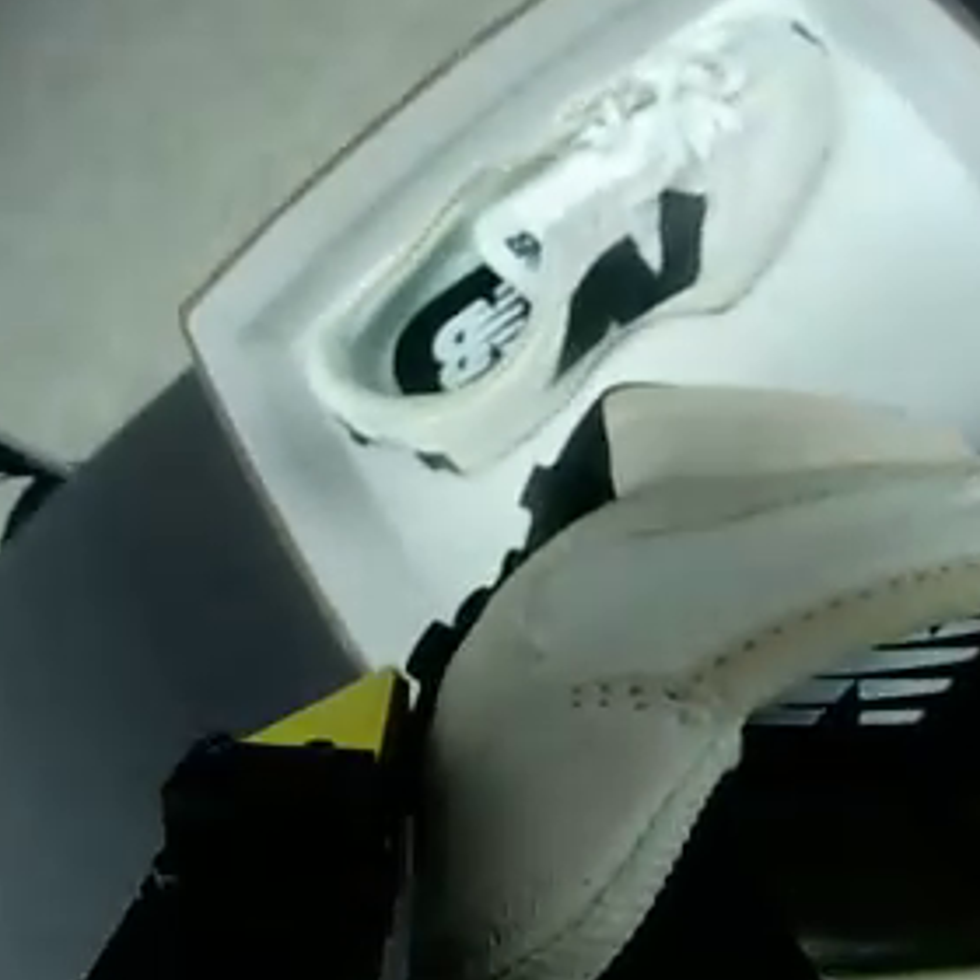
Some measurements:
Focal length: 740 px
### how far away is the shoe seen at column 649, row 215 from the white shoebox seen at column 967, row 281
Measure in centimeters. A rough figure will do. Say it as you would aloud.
Eighteen centimetres.

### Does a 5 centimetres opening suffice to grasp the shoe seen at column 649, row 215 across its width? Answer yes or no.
No.

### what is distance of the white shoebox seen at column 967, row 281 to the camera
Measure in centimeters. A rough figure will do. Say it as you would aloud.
Thirty-one centimetres.

